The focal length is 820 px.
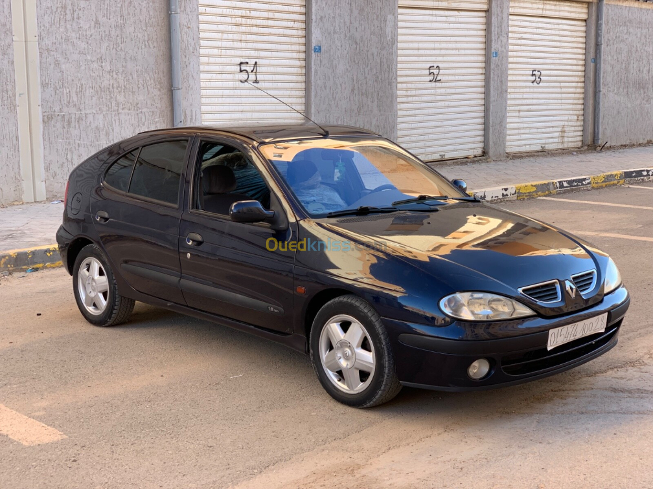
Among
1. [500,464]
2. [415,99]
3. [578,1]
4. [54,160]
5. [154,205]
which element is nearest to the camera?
[500,464]

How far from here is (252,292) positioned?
485cm

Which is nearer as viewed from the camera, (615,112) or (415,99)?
(415,99)

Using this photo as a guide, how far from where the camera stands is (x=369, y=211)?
490 centimetres

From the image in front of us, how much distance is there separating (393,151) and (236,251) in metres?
1.49

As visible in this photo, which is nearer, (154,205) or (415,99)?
(154,205)

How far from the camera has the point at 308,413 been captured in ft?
14.4

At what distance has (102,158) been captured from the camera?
20.2 feet

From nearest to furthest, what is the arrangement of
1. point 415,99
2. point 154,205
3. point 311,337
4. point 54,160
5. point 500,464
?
point 500,464, point 311,337, point 154,205, point 54,160, point 415,99

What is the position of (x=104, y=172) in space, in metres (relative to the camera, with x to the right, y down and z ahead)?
(-1.65, -0.54, 6.08)

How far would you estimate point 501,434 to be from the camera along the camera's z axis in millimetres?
4090

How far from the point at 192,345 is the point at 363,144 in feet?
5.91

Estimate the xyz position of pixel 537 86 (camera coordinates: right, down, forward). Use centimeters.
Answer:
(471, -353, 1825)

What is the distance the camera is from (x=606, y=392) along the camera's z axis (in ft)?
15.1

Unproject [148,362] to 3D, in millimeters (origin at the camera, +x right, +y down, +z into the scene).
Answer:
(-1149, 760, 5273)

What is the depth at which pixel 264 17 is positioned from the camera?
13.1 meters

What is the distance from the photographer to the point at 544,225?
516 cm

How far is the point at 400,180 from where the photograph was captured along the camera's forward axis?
212 inches

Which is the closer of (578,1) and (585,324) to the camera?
(585,324)

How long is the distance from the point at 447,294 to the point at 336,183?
4.28 feet

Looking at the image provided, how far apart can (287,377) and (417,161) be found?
1.92 meters

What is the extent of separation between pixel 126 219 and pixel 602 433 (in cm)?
338

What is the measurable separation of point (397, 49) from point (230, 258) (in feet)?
36.0
